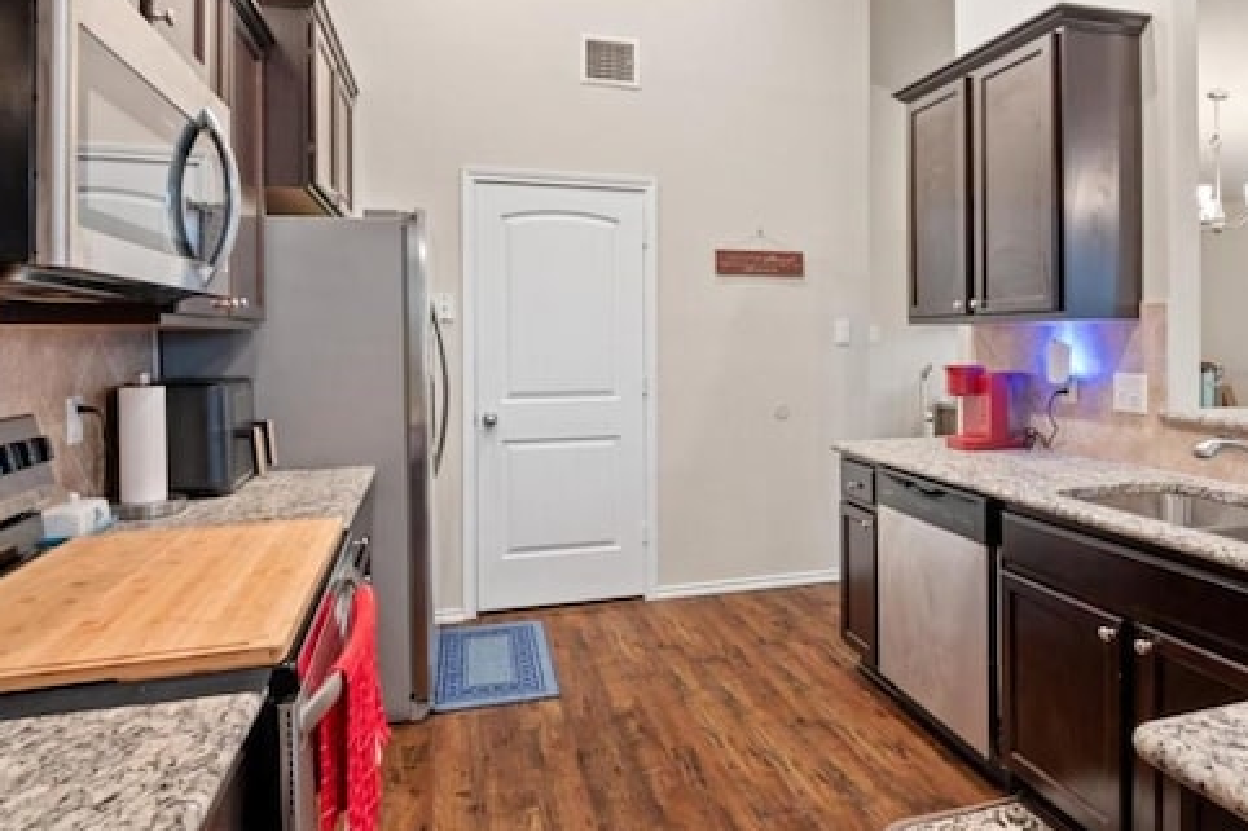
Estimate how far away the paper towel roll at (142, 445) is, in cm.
208.4
